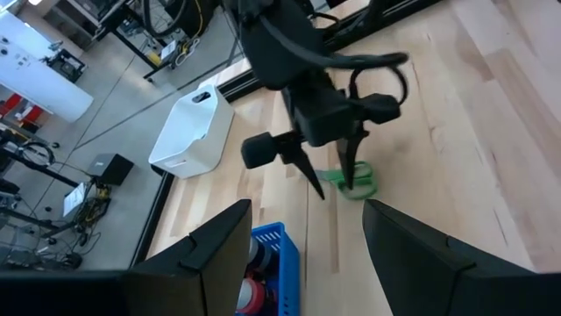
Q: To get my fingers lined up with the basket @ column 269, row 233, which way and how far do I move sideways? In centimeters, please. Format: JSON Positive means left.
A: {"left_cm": 2.8}
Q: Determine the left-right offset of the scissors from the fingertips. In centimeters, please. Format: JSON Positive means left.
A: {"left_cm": -9.5}
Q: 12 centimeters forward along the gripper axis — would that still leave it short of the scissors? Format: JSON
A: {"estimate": true}
